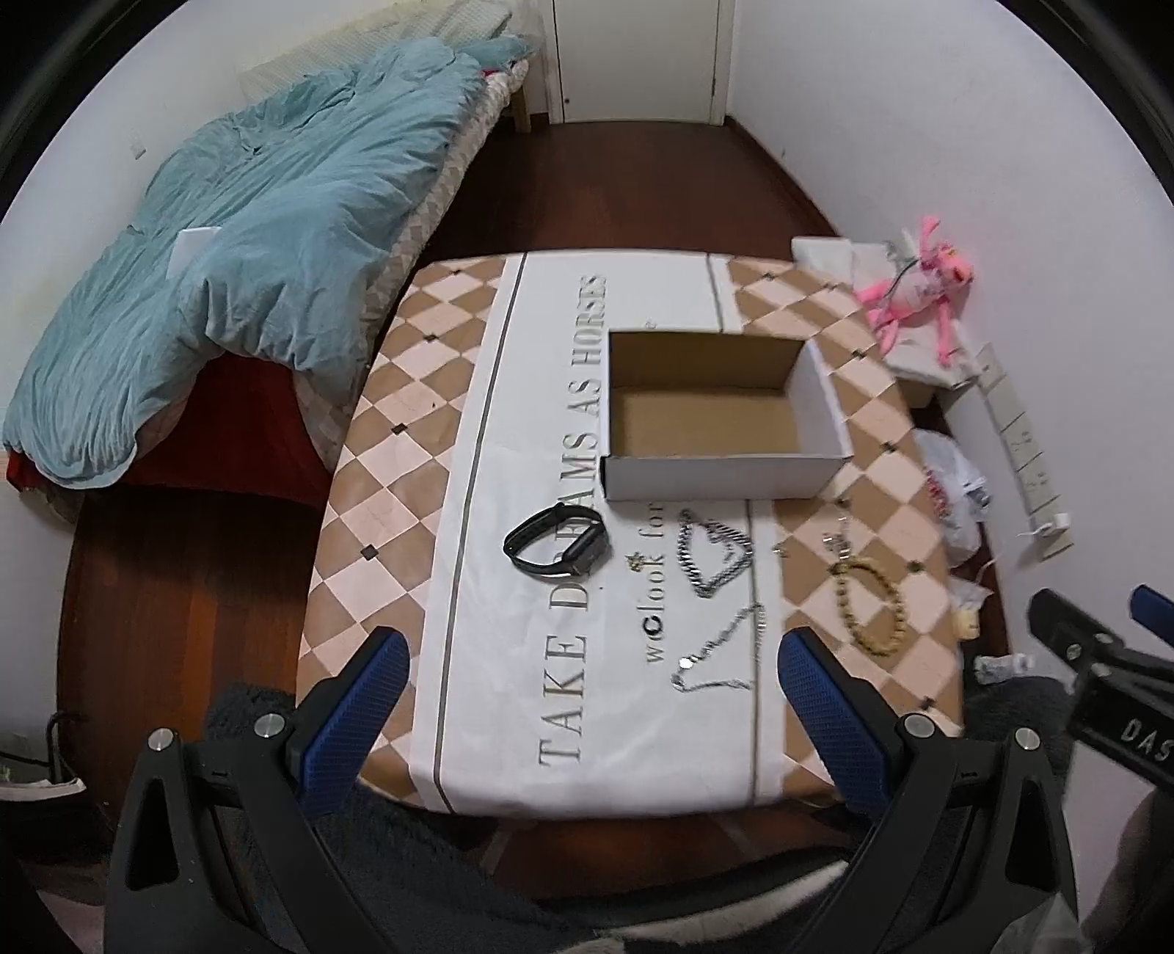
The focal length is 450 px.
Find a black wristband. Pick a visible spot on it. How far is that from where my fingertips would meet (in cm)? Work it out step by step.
Where the fingertips would meet: pixel (589, 616), depth ≈ 13.1 cm
Black wristband: pixel (588, 544), depth ≈ 31.1 cm
Forward = object depth - fingertip depth = 31.1 - 13.1 = 18.0 cm
Right of the fingertips ≈ -0.1 cm
Down from the fingertips ≈ -0.3 cm
Distance = √(forward² + right² + down²) = √(18.0² + (-0.1)² + (-0.3)²) = 18.0 cm
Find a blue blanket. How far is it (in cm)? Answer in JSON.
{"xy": [312, 180], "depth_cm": 40.2}
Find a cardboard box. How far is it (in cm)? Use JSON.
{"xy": [711, 415], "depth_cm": 38.7}
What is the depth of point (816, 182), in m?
1.15
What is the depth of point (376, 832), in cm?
22.9
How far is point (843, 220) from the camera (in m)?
1.06
